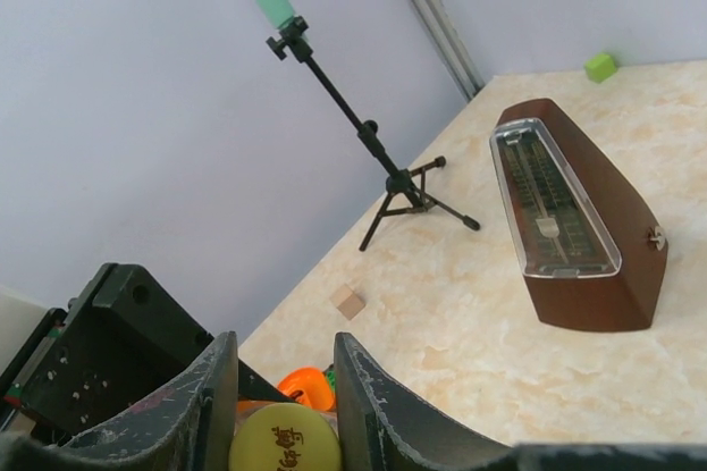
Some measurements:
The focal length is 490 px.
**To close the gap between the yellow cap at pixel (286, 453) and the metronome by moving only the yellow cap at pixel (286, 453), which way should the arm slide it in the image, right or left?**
right

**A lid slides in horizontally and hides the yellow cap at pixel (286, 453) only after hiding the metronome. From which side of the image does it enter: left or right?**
right

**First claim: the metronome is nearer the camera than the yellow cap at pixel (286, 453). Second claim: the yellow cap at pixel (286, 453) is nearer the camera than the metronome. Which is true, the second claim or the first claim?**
the second claim

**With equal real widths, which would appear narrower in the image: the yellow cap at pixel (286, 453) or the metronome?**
the metronome

